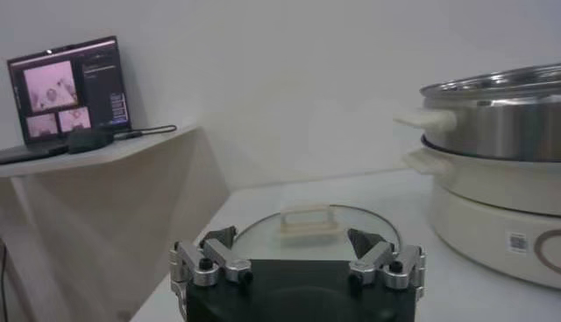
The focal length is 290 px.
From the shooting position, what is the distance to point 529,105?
0.265 m

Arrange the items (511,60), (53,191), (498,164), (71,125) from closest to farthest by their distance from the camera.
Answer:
(498,164), (511,60), (71,125), (53,191)

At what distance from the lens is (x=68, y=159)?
49.2 cm

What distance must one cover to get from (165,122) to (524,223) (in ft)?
2.667

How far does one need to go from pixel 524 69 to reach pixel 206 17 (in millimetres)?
688

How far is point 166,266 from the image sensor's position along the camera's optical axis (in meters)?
0.928

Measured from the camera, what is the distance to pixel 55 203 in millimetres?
953

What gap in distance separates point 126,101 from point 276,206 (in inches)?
20.58

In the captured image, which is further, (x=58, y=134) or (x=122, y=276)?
(x=122, y=276)

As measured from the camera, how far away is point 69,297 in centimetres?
103.4

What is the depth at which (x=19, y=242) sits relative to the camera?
81.0 cm

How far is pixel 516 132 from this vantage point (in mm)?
275

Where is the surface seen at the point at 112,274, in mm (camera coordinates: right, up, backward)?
(-571, -369, -974)

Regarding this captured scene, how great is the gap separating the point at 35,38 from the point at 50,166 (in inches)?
24.29

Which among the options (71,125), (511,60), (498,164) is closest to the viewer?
(498,164)

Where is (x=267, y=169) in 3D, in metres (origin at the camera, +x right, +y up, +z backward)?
(-0.035, -0.010, -0.801)

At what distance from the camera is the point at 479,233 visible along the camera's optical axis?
0.329 metres

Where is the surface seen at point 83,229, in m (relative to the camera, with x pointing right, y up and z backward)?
(-0.656, -0.213, -0.955)

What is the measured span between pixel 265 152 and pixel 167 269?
20.03 inches

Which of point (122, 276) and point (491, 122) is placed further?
point (122, 276)

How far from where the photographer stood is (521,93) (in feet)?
0.885

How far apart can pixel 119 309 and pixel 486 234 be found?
1.131m

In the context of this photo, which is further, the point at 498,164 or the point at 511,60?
the point at 511,60
